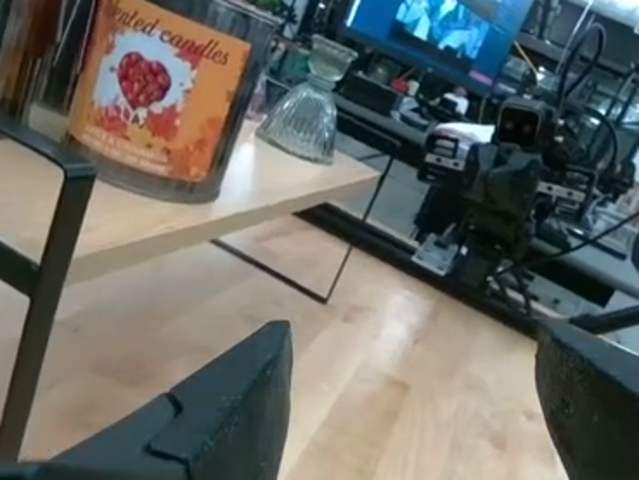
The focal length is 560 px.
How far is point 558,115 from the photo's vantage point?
1.970ft

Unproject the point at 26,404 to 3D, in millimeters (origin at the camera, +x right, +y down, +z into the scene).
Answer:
(-96, 54, 190)

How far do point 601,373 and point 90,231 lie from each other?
0.177m

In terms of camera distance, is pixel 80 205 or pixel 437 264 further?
pixel 437 264

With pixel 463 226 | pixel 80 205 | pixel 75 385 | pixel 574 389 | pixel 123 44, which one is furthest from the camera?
pixel 463 226

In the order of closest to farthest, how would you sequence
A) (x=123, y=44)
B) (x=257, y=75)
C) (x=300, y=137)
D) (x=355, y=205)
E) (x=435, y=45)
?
(x=123, y=44), (x=257, y=75), (x=300, y=137), (x=355, y=205), (x=435, y=45)

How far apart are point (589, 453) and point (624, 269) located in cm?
114.6

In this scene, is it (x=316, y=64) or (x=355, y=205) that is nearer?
(x=316, y=64)

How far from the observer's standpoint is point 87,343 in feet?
1.262

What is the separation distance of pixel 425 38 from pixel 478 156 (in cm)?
77.3

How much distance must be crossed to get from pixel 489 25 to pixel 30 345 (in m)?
1.441

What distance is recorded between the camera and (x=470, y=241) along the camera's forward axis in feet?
2.461

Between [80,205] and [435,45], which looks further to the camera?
[435,45]

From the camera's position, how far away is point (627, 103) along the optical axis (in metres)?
4.191

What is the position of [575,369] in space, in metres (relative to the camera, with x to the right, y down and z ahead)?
(0.040, 0.020, 0.085)

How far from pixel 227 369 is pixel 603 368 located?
55 mm

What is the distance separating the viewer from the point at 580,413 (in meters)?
0.084

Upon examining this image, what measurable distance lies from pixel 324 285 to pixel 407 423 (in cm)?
21.7

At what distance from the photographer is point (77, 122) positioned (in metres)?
0.253

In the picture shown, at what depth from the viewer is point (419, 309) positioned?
66.6cm

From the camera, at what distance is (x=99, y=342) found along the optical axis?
389 millimetres

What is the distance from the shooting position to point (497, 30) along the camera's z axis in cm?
143.3

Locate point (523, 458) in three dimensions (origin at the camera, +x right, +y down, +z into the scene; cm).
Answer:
(17.1, 18.2, 45.6)
